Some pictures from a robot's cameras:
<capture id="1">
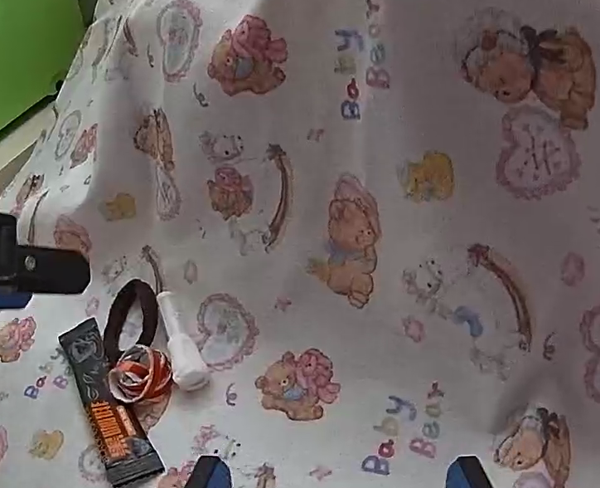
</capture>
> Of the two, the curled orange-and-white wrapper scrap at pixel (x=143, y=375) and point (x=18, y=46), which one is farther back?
Point (x=18, y=46).
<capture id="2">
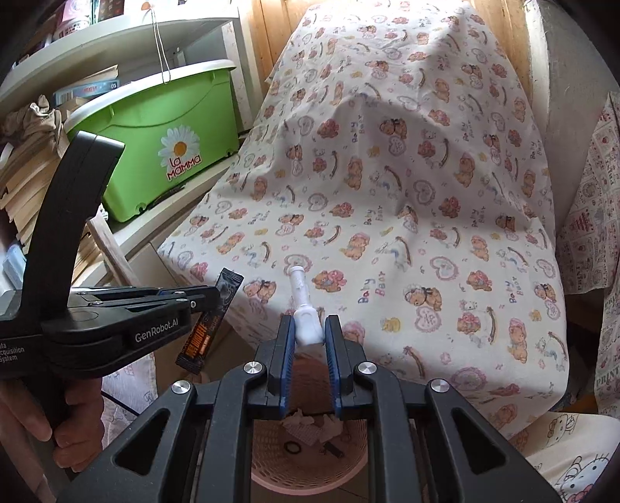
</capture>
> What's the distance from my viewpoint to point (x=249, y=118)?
63.0 cm.
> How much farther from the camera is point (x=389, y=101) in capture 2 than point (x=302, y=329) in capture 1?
4.7 cm.
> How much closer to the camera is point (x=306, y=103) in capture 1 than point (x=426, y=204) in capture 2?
12.2 cm.
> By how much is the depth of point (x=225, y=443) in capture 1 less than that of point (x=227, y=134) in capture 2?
36.3 cm.
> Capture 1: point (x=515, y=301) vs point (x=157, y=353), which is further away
Point (x=157, y=353).
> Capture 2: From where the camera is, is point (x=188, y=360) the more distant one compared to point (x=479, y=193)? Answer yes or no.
No.
